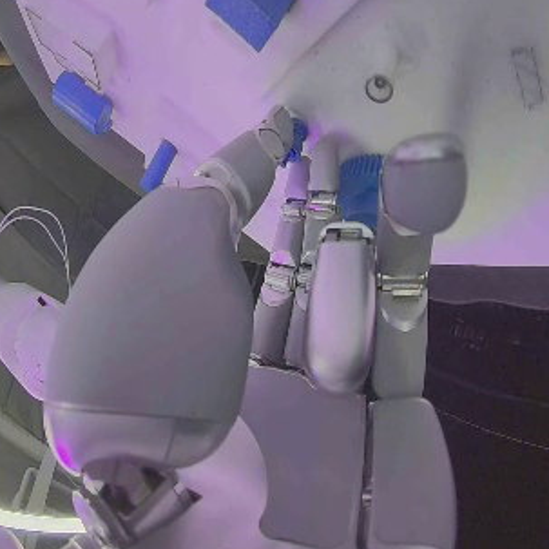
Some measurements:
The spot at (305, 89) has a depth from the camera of 9.7 centimetres.
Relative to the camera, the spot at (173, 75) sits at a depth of 11.7 centimetres.
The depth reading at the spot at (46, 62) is 15.4 centimetres.
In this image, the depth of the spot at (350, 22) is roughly 6.2 centimetres.
